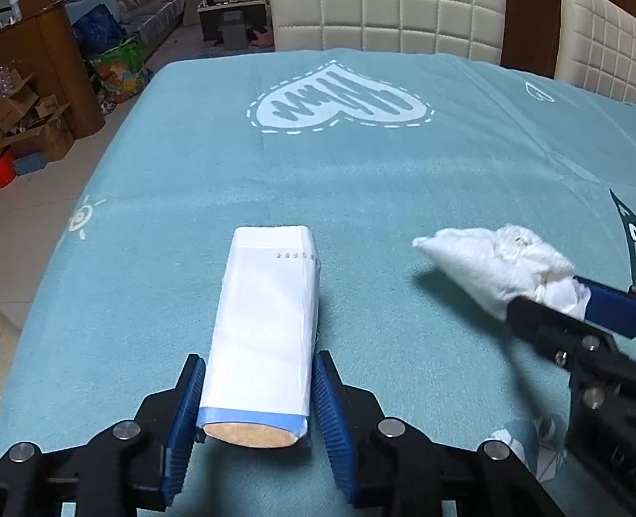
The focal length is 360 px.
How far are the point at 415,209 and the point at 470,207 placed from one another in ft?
0.13

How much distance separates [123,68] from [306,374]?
2.49 metres

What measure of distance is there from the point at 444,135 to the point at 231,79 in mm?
224

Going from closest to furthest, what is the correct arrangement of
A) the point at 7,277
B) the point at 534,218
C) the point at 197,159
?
the point at 534,218 < the point at 197,159 < the point at 7,277

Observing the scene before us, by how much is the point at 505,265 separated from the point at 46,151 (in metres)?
2.20

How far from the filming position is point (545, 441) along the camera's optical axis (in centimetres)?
12.4

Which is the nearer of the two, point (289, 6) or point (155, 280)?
point (155, 280)

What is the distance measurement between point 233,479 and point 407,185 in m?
0.19

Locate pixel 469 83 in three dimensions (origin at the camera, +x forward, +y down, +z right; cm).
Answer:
(35.4, -19.9, 18.2)

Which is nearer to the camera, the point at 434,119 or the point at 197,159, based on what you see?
the point at 197,159

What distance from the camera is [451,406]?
0.452ft

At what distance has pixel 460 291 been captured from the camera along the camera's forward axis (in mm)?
176

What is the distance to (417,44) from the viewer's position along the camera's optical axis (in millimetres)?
496

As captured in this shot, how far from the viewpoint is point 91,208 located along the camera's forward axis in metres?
0.21

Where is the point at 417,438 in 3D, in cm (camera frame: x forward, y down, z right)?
(7.5, 4.1, 2.5)

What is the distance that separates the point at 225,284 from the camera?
12.3 cm

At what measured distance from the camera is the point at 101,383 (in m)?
0.14

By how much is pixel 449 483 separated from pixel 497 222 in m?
0.18

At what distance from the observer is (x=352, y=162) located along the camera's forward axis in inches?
9.46

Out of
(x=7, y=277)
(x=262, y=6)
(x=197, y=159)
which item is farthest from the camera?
(x=262, y=6)

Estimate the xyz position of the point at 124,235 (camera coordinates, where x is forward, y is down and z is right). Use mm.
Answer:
(195, -15, -116)

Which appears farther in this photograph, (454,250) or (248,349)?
(454,250)

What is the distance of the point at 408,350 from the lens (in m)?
0.15
